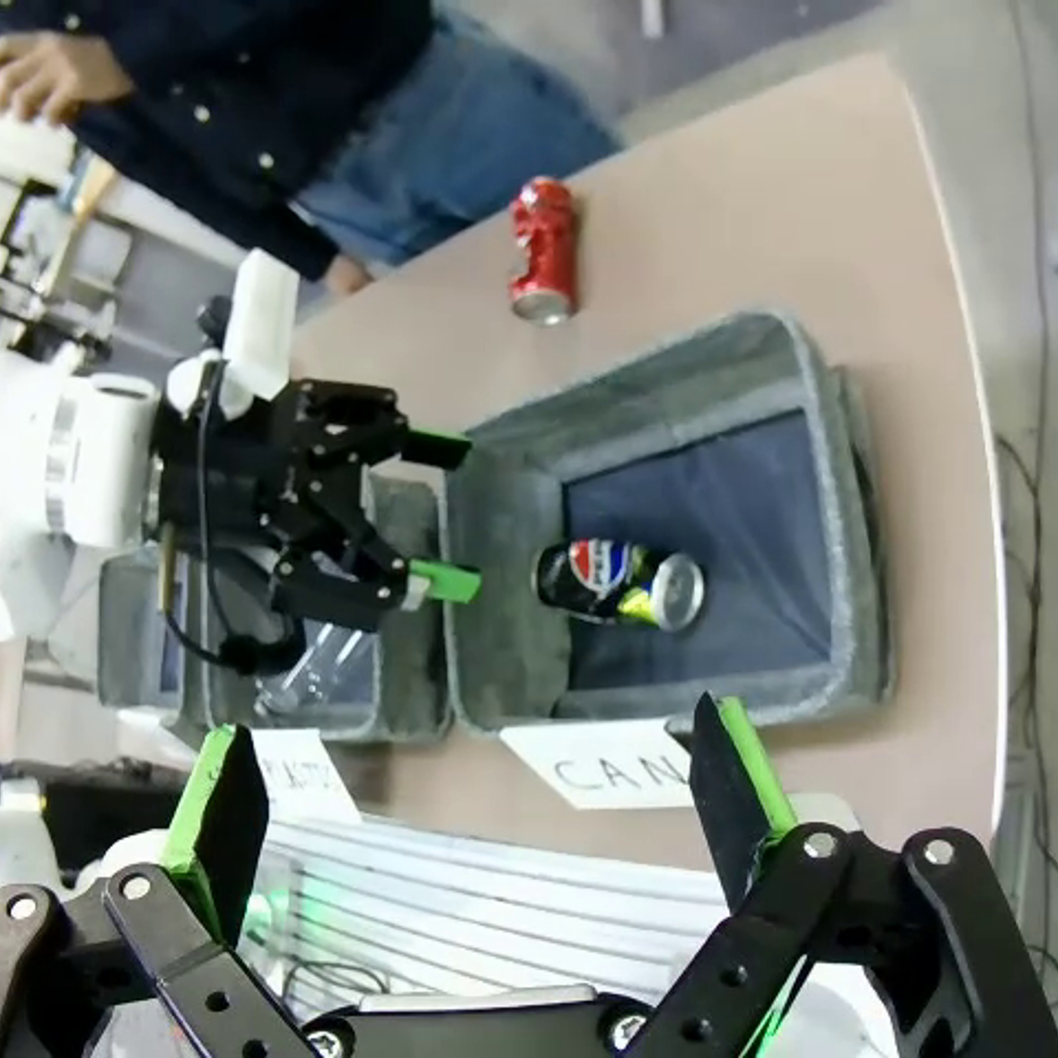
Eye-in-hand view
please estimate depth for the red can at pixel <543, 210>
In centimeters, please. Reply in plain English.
The distance between the lens and the red can at pixel <543, 210> is 67.0 cm.
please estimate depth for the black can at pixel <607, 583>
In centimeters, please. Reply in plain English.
The distance between the lens and the black can at pixel <607, 583> is 52.5 cm.
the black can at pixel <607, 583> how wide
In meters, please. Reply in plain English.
The black can at pixel <607, 583> is roughly 0.053 m across.
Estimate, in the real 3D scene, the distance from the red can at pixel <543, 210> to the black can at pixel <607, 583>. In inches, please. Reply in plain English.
The red can at pixel <543, 210> and the black can at pixel <607, 583> are 14.0 in apart.
